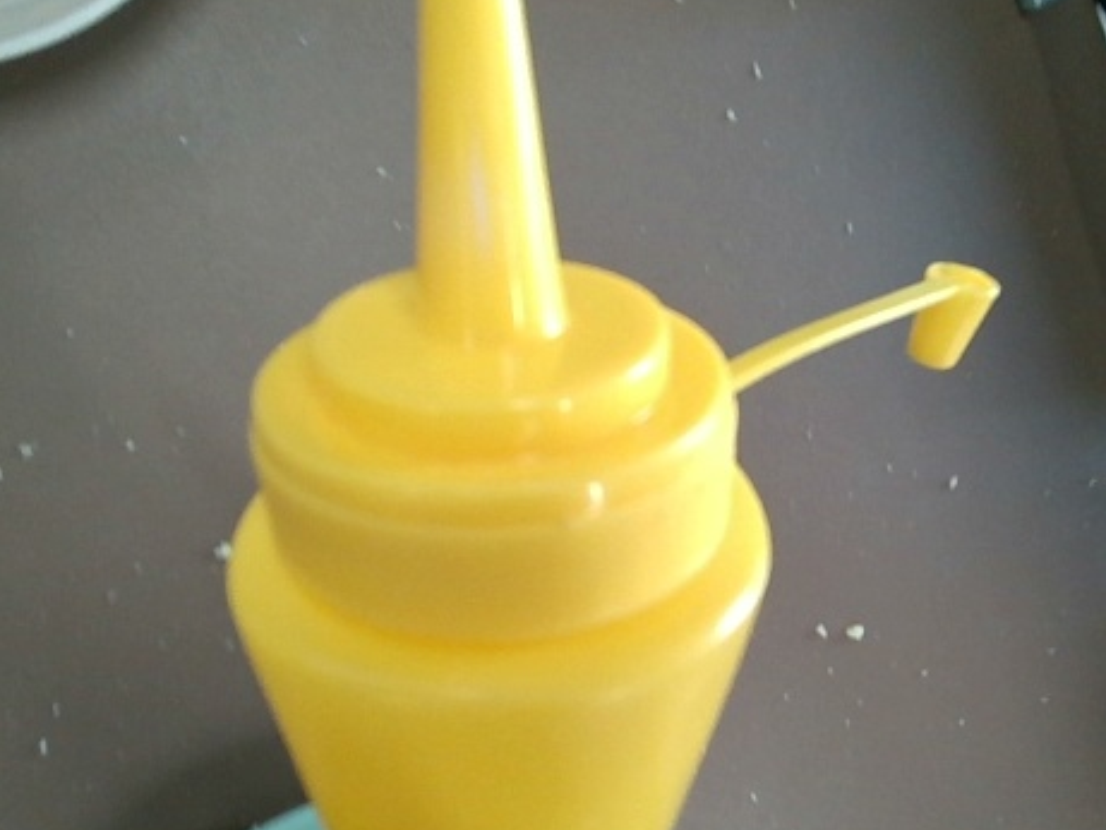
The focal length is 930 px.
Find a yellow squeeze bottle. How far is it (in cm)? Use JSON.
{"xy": [500, 560], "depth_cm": 6.3}
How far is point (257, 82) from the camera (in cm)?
27.3
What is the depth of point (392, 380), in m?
0.063
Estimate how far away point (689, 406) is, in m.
0.070
